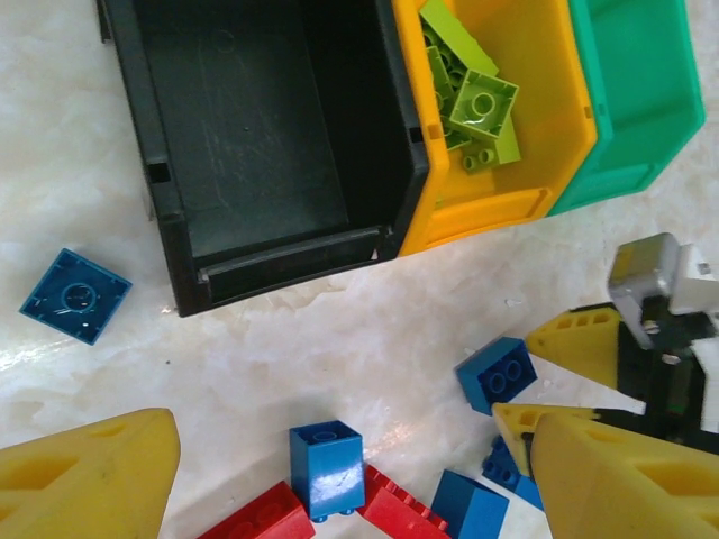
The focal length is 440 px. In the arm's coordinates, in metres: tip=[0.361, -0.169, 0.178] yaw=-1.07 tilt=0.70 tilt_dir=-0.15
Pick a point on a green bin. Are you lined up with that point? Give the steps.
Green bin: at (629, 101)
Where the gripper would land if lowered straight down: (217, 358)
Error right in the image ~ 0.293 m
Error up in the image ~ 0.188 m
Image right, in the arm's axes = (cos(yaw), sin(yaw)) = (cos(-1.07), sin(-1.07)) = (0.480, -0.877)
Image up, in the arm's axes = (-sin(yaw), cos(yaw)) = (0.877, 0.480)
Move = error right * image right + error up * image up = 0.293 * (0.480, -0.877) + 0.188 * (0.877, 0.480) = (0.306, -0.167) m
Goal = tip + move = (0.361, -0.169) + (0.306, -0.167) = (0.667, -0.336) m
Distance to move = sqrt(0.306**2 + (-0.167)**2) = 0.349 m
Lined up (within 0.02 m)? 0.349 >= 0.02, so no
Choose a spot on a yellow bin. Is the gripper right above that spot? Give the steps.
Yellow bin: at (483, 213)
Where the gripper would land if lowered straight down: (217, 358)
Error right in the image ~ 0.146 m
Error up in the image ~ 0.085 m
Image right, in the arm's axes = (cos(yaw), sin(yaw)) = (cos(-1.07), sin(-1.07)) = (0.480, -0.877)
Image up, in the arm's axes = (-sin(yaw), cos(yaw)) = (0.877, 0.480)
Move = error right * image right + error up * image up = 0.146 * (0.480, -0.877) + 0.085 * (0.877, 0.480) = (0.145, -0.087) m
Goal = tip + move = (0.361, -0.169) + (0.145, -0.087) = (0.506, -0.256) m
Distance to move = sqrt(0.145**2 + (-0.087)**2) = 0.169 m
Lined up (within 0.02 m)? 0.169 >= 0.02, so no
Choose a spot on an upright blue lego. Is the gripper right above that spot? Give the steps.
Upright blue lego: at (326, 466)
Where the gripper would land if lowered straight down: (217, 358)
Error right in the image ~ 0.051 m
Error up in the image ~ -0.054 m
Image right, in the arm's axes = (cos(yaw), sin(yaw)) = (cos(-1.07), sin(-1.07)) = (0.480, -0.877)
Image up, in the arm's axes = (-sin(yaw), cos(yaw)) = (0.877, 0.480)
Move = error right * image right + error up * image up = 0.051 * (0.480, -0.877) + (-0.054) * (0.877, 0.480) = (-0.023, -0.071) m
Goal = tip + move = (0.361, -0.169) + (-0.023, -0.071) = (0.338, -0.240) m
Distance to move = sqrt((-0.023)**2 + (-0.071)**2) = 0.075 m
Lined up (within 0.02 m)? 0.075 >= 0.02, so no
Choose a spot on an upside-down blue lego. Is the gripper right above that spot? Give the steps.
Upside-down blue lego: at (494, 374)
Where the gripper would land if lowered straight down: (217, 358)
Error right in the image ~ 0.174 m
Error up in the image ~ -0.015 m
Image right, in the arm's axes = (cos(yaw), sin(yaw)) = (cos(-1.07), sin(-1.07)) = (0.480, -0.877)
Image up, in the arm's axes = (-sin(yaw), cos(yaw)) = (0.877, 0.480)
Move = error right * image right + error up * image up = 0.174 * (0.480, -0.877) + (-0.015) * (0.877, 0.480) = (0.070, -0.160) m
Goal = tip + move = (0.361, -0.169) + (0.070, -0.160) = (0.431, -0.329) m
Distance to move = sqrt(0.070**2 + (-0.160)**2) = 0.175 m
Lined up (within 0.02 m)? 0.175 >= 0.02, so no
